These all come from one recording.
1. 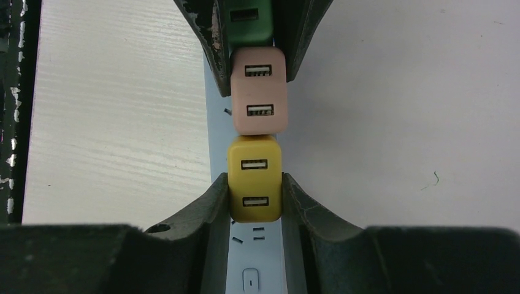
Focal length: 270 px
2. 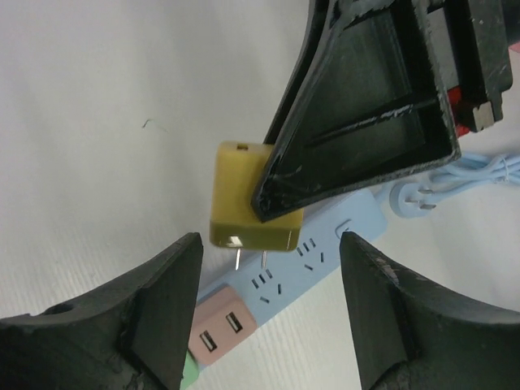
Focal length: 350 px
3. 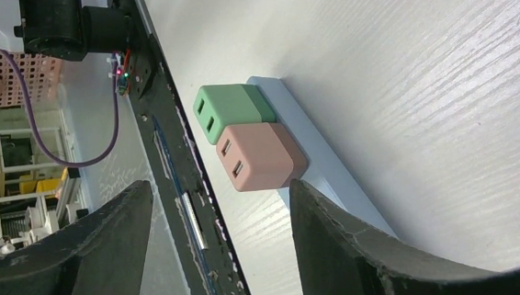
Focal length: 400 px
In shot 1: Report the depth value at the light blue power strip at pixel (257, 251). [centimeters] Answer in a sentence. I'd say 17.1cm.
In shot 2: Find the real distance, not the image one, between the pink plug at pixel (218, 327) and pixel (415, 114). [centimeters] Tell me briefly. approx 15.4cm
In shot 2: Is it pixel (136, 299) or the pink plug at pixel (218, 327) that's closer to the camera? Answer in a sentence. I'd say pixel (136, 299).
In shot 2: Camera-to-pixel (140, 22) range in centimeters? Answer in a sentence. That's 28.3cm.
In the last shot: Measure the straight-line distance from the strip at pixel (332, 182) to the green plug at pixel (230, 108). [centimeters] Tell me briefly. Roughly 8.1cm in a straight line.
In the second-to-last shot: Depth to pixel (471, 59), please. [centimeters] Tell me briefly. Approximately 11.3cm.
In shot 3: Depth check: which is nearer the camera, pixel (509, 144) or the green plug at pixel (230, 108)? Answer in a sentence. Pixel (509, 144) is closer to the camera.
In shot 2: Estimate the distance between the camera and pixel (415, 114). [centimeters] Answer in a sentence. The camera is 12.8cm from pixel (415, 114).
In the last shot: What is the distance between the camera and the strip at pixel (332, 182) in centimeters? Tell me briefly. Looks like 25.3cm.
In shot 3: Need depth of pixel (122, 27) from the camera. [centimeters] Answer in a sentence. It's about 52.0cm away.
